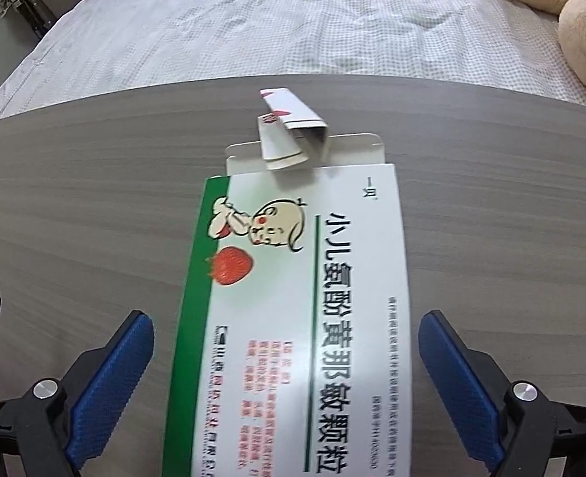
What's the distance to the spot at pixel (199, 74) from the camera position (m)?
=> 0.403 meters.
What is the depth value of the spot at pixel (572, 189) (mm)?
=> 138 millimeters.
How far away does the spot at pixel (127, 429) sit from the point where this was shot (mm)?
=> 128 millimeters.
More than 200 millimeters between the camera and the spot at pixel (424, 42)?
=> Yes.
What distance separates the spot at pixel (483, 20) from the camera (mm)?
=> 375 millimeters.
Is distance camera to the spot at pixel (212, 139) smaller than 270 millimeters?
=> Yes.
